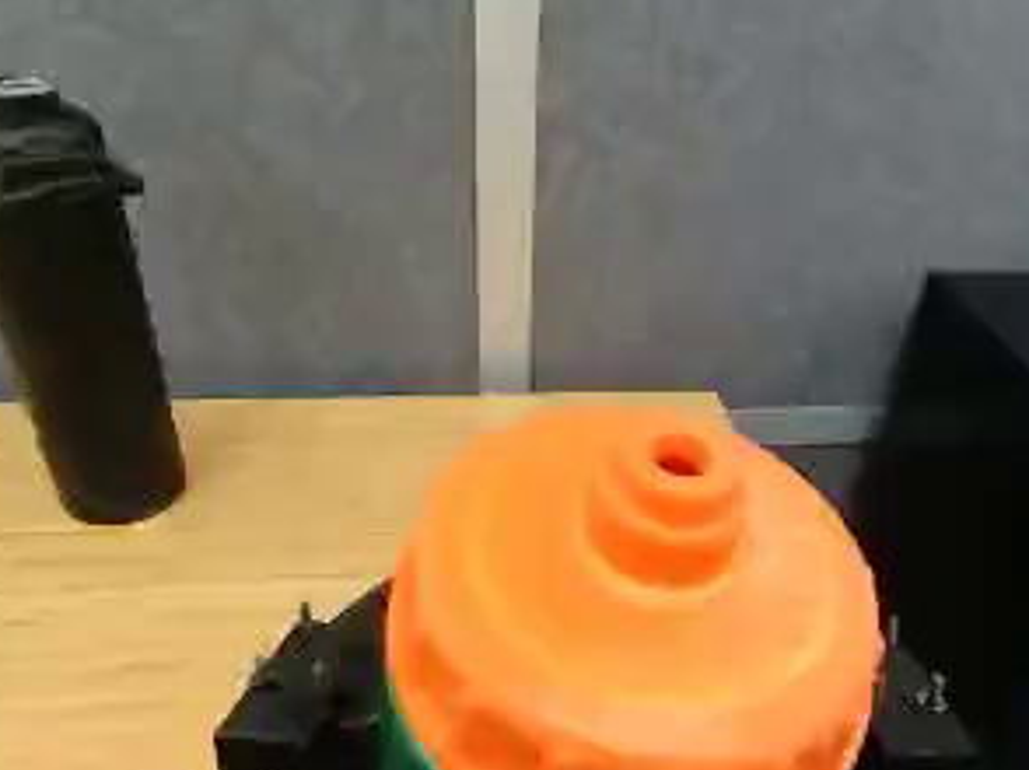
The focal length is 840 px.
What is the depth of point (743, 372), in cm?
72.4
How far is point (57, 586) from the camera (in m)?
0.466
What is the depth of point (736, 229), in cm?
64.4
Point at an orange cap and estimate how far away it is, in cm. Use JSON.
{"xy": [628, 624], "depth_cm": 9.4}
